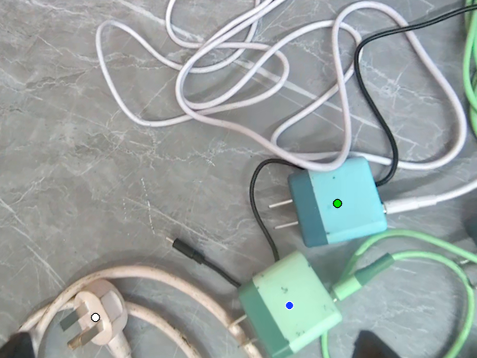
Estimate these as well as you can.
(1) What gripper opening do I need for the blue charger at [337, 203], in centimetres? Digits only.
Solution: 4.4
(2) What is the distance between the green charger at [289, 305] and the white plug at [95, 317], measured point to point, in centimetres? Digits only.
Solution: 12.5
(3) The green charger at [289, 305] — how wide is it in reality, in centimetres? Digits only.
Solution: 4.5
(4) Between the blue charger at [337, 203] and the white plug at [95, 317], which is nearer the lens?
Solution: blue charger
